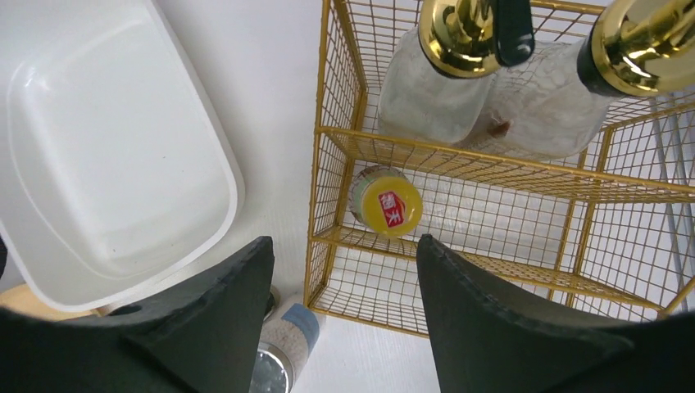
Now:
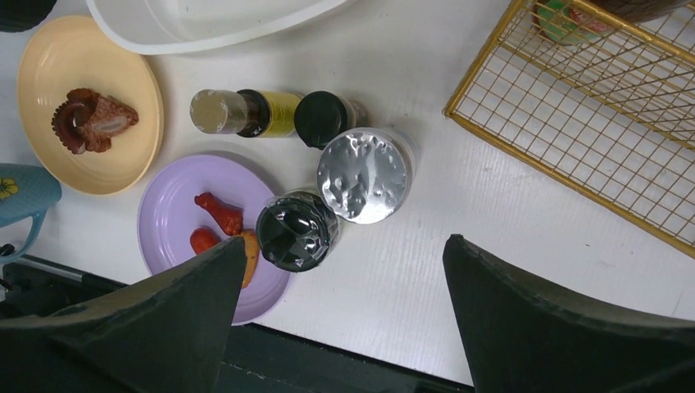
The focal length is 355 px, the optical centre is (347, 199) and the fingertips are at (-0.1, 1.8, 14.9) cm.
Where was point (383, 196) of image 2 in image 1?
[272, 390]
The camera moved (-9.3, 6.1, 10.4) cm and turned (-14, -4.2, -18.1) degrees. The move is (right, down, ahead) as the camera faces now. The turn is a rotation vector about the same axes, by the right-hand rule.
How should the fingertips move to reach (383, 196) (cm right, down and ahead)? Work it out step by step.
Same point in image 1: (272, 390)
Lens distortion: small
Without the rotation = (272, 390) rotated by (14, 4.2, 18.1) degrees = (266, 264)
Shift in x = 266 − 383 = -117 px
Pixels from centre = 266 − 347 = -81 px
Depth = (focal length × move right − pixels from centre × move ahead) / shift = (355 × (-9.3) − (-81) × 10.4) / (-117) = (-3301.5 − (-842.4)) / (-117) = -2459.1 / (-117) = 21.0 cm
Right of the camera = (x − centre x) × depth / focal length = (383 − 347) × 21.0 / 355 = 2.1 cm
Down from the camera = (y − centre y) × depth / focal length = (196 − 199) × 21.0 / 355 = -0.2 cm
Offset = (right, down, depth) − fingertips = (2.1, -0.2, 21.0) − (-0.1, 1.8, 14.9) = (2.2, -2.0, 6.1) cm
Between the fingers? no
